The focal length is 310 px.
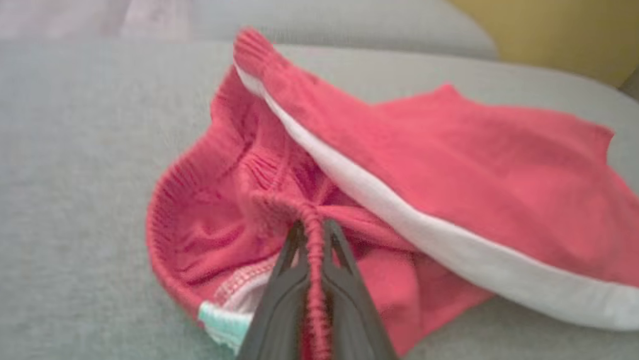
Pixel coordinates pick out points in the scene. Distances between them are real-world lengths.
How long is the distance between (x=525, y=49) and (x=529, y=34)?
0.028 m

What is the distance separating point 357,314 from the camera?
0.068 m

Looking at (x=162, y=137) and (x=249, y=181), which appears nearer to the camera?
(x=249, y=181)

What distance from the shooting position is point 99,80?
206mm

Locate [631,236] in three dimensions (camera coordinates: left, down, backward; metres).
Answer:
(-0.188, 0.034, -0.179)

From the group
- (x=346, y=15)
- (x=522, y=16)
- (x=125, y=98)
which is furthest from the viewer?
(x=522, y=16)

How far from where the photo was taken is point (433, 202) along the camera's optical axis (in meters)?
0.121

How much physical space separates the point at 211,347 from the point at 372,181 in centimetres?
8.4

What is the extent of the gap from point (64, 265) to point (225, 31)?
0.452m

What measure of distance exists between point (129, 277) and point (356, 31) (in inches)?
19.61

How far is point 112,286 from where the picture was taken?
0.112 meters

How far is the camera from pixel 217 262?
115 millimetres

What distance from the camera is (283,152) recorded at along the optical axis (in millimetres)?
136

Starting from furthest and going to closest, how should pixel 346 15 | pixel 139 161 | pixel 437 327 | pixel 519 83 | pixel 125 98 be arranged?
1. pixel 346 15
2. pixel 519 83
3. pixel 125 98
4. pixel 139 161
5. pixel 437 327

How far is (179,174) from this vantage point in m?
0.126

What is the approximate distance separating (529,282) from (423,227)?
53 mm

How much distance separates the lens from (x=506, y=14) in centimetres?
66.6

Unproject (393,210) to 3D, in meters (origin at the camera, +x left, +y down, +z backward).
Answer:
(-0.028, 0.012, -0.115)

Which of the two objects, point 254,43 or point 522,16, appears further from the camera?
point 522,16

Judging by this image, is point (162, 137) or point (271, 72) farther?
point (162, 137)

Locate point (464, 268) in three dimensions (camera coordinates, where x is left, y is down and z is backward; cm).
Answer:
(-5.7, 3.5, -12.0)

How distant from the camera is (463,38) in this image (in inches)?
23.37

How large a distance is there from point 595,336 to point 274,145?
180 millimetres
